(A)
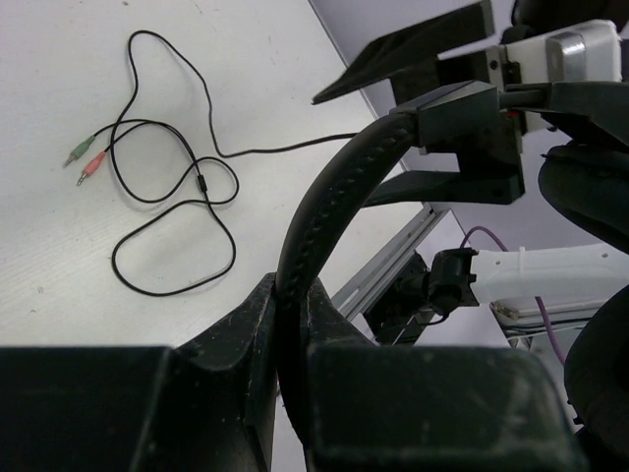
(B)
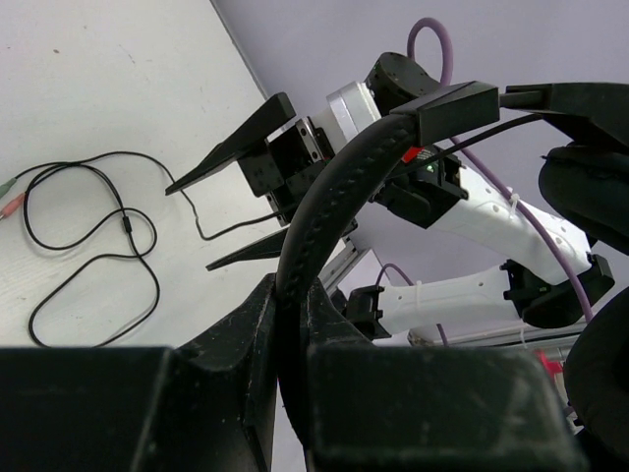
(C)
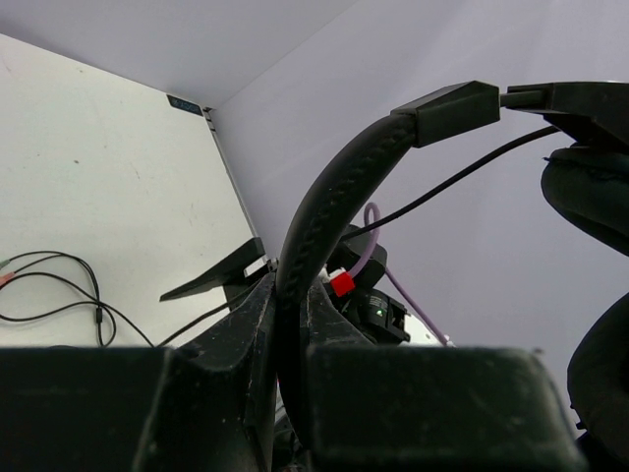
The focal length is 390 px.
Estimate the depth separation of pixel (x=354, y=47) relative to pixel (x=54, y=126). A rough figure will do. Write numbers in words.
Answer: Two hundred sixty-five millimetres
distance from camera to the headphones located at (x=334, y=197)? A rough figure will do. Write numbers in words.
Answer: One hundred nine millimetres
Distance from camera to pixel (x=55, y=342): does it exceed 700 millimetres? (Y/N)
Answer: N
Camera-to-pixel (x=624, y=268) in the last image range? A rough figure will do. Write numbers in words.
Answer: Six hundred sixty-two millimetres
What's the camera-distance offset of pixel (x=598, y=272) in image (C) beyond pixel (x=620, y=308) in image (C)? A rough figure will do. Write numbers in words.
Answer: Five hundred nineteen millimetres
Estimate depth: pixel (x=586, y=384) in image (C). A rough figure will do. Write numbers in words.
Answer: One hundred fifty-five millimetres
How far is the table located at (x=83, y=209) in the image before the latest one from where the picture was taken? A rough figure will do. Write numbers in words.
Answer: Four hundred seventy-one millimetres
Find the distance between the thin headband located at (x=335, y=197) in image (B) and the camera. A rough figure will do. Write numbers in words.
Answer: One hundred eight millimetres
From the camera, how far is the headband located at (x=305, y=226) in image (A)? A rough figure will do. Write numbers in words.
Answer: One hundred ten millimetres
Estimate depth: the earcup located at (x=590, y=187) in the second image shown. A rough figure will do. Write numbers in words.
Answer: One hundred twenty-one millimetres
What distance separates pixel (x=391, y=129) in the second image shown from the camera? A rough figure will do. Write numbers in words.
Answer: One hundred seven millimetres
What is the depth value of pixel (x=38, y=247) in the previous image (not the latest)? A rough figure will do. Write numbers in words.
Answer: Four hundred twenty-two millimetres
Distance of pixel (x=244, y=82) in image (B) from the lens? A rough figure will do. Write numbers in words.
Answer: Eight hundred millimetres
